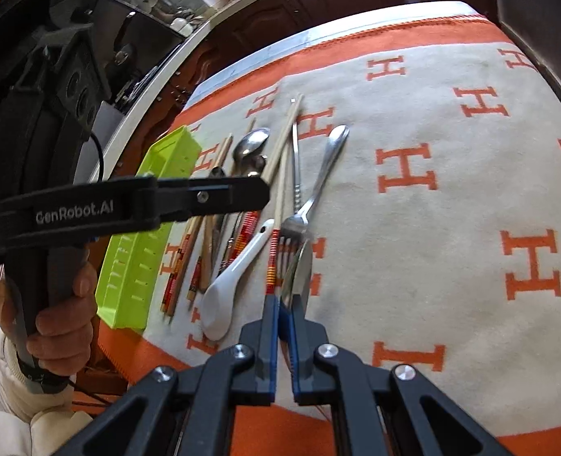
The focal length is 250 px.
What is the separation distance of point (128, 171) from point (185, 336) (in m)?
0.49

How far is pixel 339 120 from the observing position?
0.748ft

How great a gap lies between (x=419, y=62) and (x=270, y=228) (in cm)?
24.9

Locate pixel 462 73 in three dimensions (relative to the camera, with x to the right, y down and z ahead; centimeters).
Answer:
(18.4, -16.0, 16.7)

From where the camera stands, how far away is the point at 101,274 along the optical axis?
310mm

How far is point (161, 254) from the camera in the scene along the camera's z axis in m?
0.30

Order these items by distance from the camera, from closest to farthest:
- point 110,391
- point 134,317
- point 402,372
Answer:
point 402,372
point 134,317
point 110,391

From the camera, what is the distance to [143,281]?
0.27m

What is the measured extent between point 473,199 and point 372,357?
123mm

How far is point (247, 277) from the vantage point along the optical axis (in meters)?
0.21

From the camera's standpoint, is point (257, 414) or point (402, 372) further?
point (257, 414)

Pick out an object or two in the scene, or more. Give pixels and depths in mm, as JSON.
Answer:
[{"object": "metal spoon", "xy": [298, 268], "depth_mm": 130}]

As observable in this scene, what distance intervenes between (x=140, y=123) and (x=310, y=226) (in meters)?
0.60

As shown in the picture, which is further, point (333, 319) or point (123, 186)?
point (333, 319)

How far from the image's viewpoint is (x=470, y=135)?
0.15 metres

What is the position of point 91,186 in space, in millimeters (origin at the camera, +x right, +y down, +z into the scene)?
(-64, -15, 66)

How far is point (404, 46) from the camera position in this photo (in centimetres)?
22.3

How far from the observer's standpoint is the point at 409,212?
0.16 meters
